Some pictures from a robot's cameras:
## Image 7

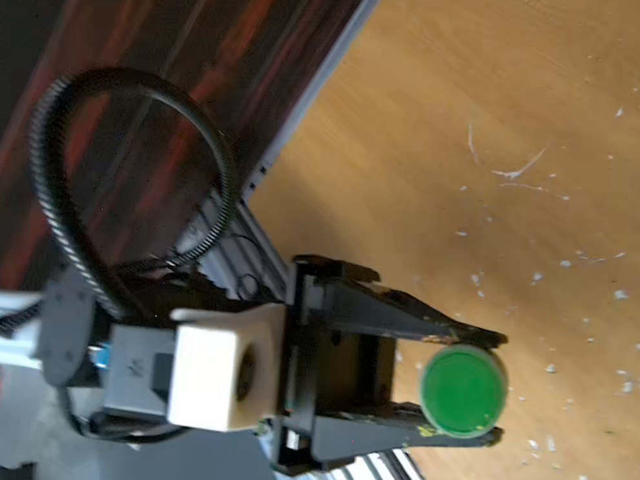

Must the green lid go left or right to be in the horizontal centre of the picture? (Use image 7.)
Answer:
left
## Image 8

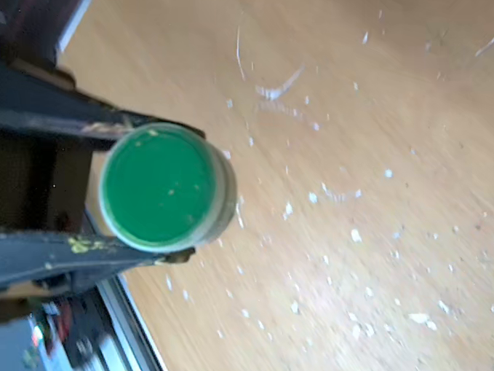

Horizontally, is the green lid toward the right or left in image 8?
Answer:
left
